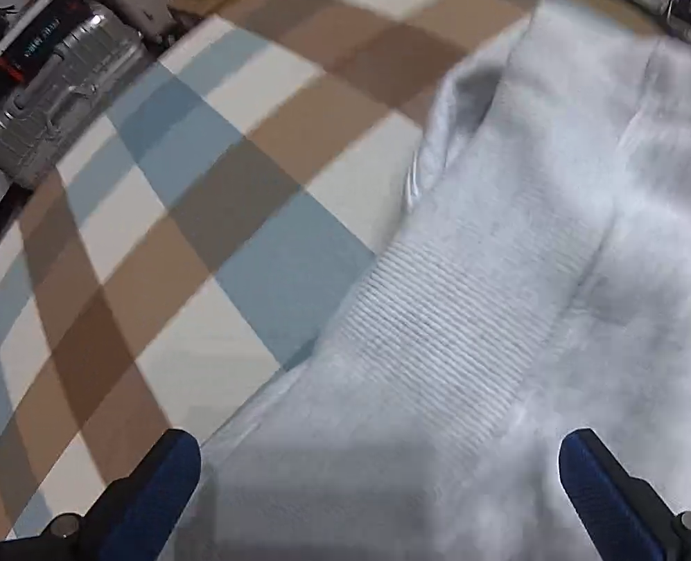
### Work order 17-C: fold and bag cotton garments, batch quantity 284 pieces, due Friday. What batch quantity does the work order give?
284 pieces

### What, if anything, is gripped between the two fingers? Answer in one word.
Nothing

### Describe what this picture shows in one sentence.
An open gripper with two blue and black fingers is over a light grey garment with a ribbed band, lying on a checked surface of brown, blue and off-white.

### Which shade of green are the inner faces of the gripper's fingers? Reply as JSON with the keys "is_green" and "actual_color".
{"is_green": false, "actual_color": "blue"}

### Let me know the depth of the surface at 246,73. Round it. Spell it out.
Twenty-five centimetres

